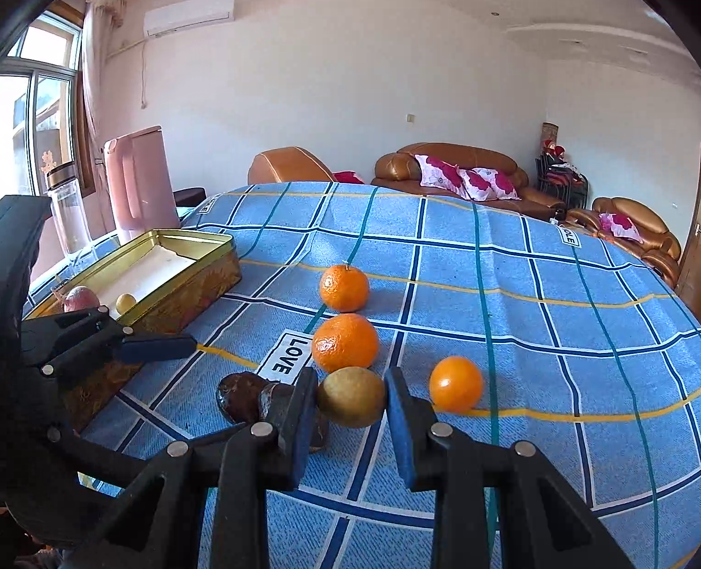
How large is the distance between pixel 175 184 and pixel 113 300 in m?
2.348

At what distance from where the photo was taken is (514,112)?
279.4 centimetres

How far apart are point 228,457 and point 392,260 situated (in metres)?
0.303

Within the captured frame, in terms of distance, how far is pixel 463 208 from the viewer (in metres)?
0.374

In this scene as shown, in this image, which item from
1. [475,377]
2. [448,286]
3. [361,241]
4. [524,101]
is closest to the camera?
[475,377]

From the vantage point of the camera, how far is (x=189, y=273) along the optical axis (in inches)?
9.44

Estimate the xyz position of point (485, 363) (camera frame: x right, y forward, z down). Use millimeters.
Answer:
(106, 198, 61)

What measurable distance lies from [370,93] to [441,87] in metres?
0.865

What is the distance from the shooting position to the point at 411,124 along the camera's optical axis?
8.361 feet

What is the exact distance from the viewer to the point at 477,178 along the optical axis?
2.352m

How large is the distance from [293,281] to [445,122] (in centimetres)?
313.9

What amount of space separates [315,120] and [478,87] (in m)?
2.045

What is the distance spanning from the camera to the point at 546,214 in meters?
2.422

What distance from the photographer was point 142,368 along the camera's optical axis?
0.623 ft

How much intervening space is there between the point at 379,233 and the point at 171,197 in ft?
1.335

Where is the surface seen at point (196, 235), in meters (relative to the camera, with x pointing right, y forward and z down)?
(-0.201, 0.327, -0.067)

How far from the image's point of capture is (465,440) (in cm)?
6.8

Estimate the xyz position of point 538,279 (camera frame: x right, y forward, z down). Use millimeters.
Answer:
(227, 287, -9)

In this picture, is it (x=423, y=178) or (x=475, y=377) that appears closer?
(x=475, y=377)

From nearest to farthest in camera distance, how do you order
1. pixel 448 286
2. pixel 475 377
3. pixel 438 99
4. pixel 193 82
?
pixel 475 377, pixel 448 286, pixel 193 82, pixel 438 99

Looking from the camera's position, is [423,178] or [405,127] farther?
[405,127]

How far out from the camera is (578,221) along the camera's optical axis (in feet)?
7.562

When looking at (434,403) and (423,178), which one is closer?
(434,403)
